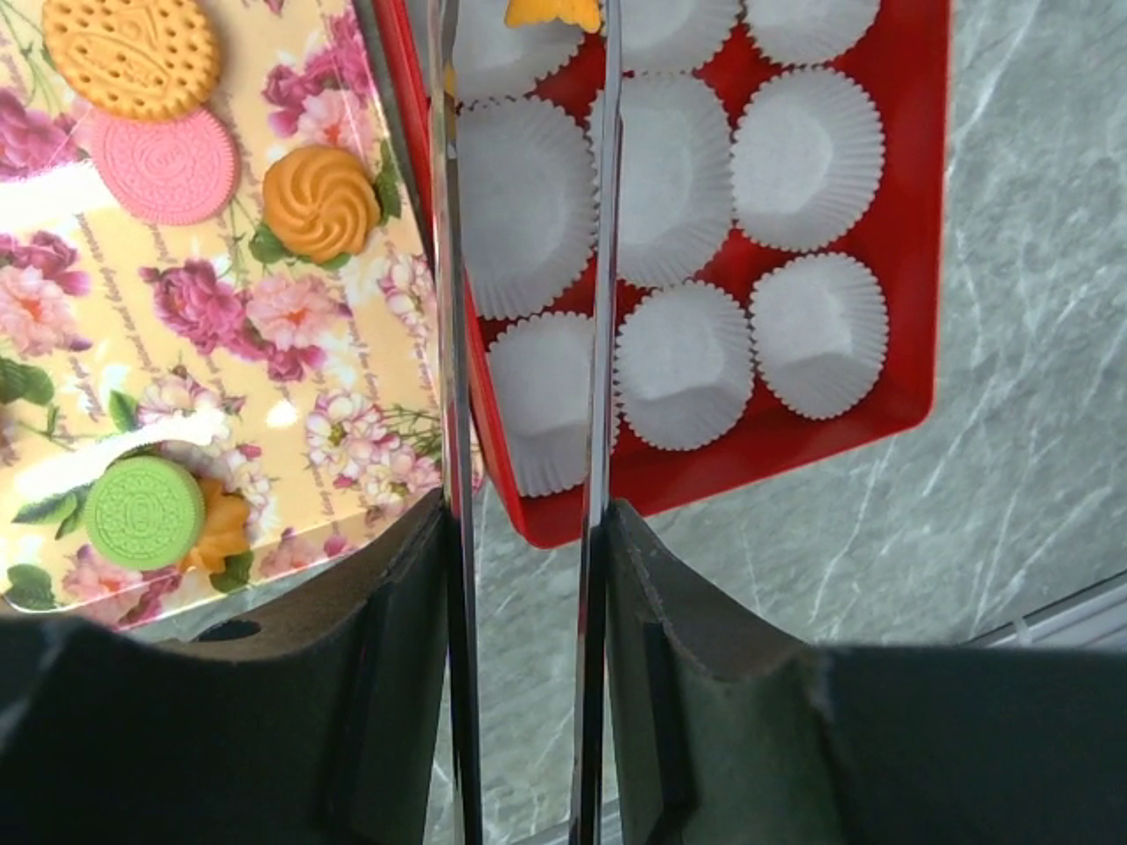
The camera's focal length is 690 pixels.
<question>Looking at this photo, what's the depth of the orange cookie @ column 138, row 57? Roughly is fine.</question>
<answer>It's about 0.22 m away.</answer>
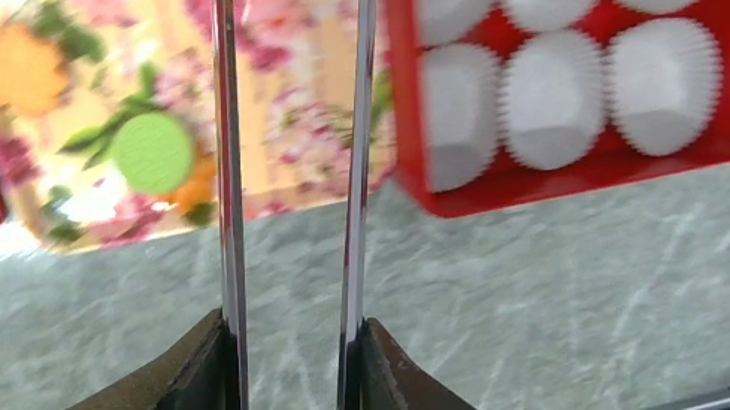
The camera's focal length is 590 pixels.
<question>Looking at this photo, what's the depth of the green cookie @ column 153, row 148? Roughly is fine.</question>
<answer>It's about 0.31 m away.</answer>
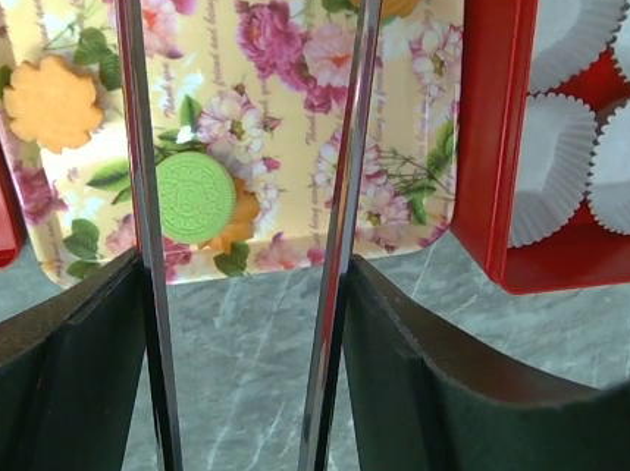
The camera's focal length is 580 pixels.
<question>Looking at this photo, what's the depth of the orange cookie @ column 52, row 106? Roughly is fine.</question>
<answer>It's about 0.25 m away.</answer>
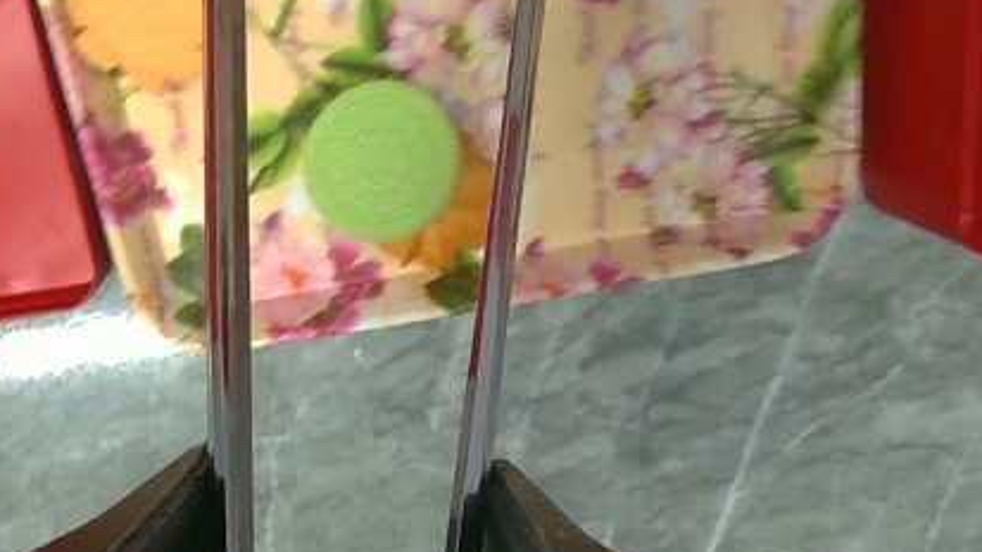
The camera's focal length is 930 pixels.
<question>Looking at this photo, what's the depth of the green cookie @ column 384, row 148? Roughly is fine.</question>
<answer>It's about 0.25 m away.</answer>
